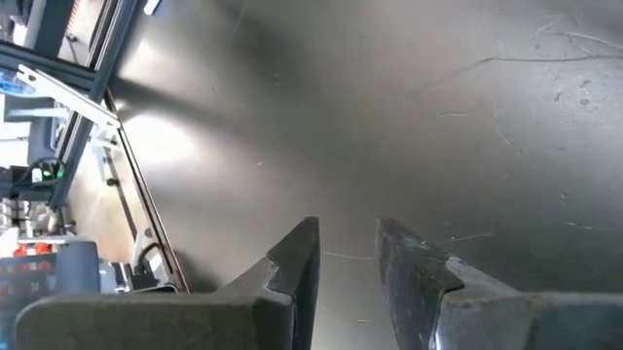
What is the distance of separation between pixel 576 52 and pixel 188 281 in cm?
33.2

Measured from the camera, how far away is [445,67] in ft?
0.559

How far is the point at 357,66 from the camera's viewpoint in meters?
0.208

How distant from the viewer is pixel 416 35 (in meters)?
0.184

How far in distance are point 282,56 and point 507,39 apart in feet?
0.530

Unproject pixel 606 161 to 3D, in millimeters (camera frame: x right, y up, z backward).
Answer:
(115, 6, -125)

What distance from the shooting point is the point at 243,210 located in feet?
0.872

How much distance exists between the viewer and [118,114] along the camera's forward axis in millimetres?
489

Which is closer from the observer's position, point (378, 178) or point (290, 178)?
point (378, 178)

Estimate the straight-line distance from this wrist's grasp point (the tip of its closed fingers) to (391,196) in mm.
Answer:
80

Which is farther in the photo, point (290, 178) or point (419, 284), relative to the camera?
point (290, 178)

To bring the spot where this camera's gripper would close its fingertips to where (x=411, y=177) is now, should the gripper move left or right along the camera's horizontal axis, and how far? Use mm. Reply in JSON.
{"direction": "right", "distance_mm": 42}

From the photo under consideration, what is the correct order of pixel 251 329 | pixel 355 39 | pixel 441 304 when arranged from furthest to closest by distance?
pixel 355 39 > pixel 441 304 > pixel 251 329

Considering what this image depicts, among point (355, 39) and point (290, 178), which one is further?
point (290, 178)

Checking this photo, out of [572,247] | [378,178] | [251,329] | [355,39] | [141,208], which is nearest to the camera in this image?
[251,329]

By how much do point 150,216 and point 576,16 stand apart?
0.411 m

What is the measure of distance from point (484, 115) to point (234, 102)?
0.699 ft

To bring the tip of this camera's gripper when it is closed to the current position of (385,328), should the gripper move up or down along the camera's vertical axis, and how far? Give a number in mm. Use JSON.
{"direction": "down", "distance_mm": 65}

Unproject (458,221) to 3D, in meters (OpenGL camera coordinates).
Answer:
(0.071, -0.022, -0.158)

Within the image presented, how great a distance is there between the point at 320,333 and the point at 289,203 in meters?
0.089

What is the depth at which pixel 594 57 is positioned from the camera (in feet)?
0.430

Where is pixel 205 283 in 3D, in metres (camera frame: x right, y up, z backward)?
(-0.100, -0.097, -0.289)

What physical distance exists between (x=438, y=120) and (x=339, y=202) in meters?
0.078

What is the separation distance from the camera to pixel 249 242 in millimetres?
257

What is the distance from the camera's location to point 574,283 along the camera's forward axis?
0.416ft

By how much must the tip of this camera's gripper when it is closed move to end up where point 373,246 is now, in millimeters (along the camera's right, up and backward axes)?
(23, -22, -77)

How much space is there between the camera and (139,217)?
395 millimetres
